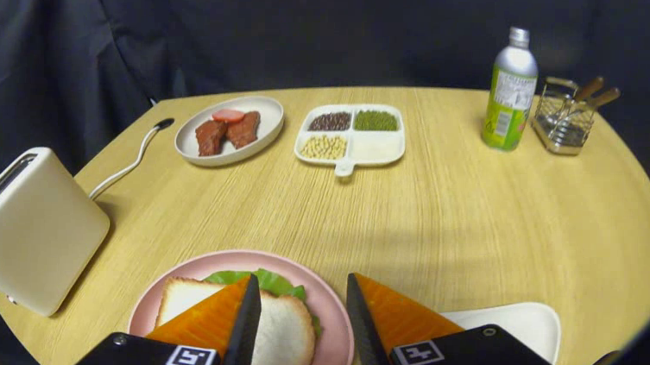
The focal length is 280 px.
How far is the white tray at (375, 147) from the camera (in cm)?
43.0
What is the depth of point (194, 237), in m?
0.328
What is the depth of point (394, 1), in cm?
48.9
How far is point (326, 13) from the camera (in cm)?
56.9
